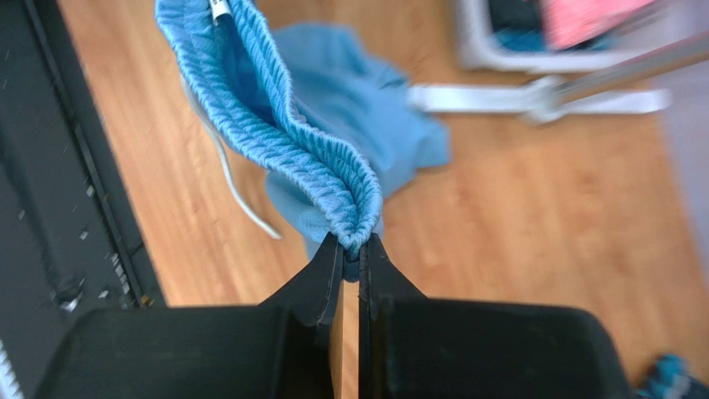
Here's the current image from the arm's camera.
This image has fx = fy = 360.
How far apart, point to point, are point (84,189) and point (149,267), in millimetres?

103 mm

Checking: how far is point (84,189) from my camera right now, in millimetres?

361 mm

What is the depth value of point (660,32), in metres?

0.409 m

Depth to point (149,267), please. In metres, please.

0.388 m

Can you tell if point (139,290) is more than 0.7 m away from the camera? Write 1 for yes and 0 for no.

0

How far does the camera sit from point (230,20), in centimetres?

18.6 cm

